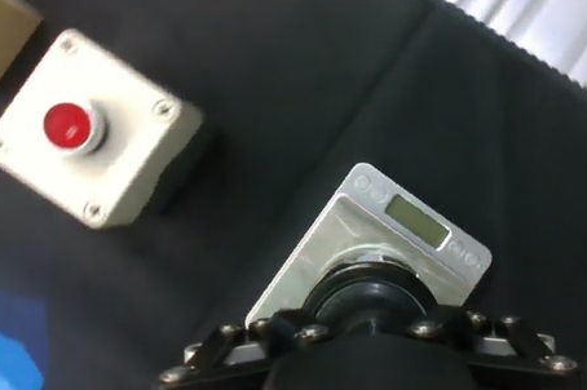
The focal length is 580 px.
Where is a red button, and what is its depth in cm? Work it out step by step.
Location: (84, 137)
Edges: (44, 125), (91, 125)
Span in the image = 91 − 44 = 47 px
True span ≈ 2.3 cm
Distance from the camera = focal length × true span / span in the image = 580 × 2.3 / 47 = 28.4 cm
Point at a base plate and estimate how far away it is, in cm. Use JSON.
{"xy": [402, 221], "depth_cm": 37.1}
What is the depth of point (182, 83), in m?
0.384
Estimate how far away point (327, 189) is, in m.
0.381
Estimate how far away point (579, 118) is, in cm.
38.8
